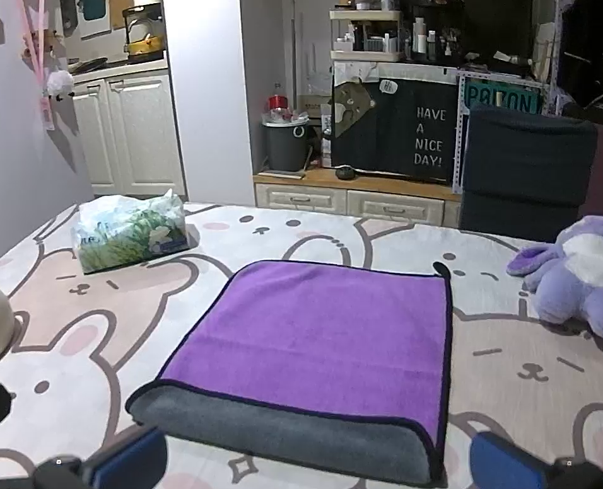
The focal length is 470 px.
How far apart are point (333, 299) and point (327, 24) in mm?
2292

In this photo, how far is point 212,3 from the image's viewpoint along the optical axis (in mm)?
2101

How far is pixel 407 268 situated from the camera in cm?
65.1

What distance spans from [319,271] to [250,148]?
1.90m

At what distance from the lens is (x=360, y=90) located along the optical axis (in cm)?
221.6

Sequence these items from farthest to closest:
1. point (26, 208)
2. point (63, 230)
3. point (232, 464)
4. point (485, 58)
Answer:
point (485, 58)
point (26, 208)
point (63, 230)
point (232, 464)

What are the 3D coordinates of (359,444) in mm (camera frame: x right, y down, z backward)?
(49, 169, -371)

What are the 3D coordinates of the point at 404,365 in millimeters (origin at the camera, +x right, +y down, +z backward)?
(108, 125, -474)

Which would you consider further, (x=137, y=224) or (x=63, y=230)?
(x=63, y=230)

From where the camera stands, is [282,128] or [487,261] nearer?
[487,261]

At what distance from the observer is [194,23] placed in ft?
7.15

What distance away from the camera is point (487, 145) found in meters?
1.22

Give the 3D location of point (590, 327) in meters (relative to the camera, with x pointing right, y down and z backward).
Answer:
(0.368, 0.093, -0.511)

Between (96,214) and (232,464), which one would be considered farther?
(96,214)

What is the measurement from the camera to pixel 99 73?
2501 mm

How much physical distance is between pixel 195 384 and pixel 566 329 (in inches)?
17.49

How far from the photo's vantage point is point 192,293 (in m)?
0.62

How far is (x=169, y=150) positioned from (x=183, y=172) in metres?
0.16

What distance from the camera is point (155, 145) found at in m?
2.64

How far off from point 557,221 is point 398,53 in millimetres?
1227

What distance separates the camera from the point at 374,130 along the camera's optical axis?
7.498ft

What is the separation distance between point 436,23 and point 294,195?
1152mm

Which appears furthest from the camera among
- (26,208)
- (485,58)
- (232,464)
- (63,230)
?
(485,58)
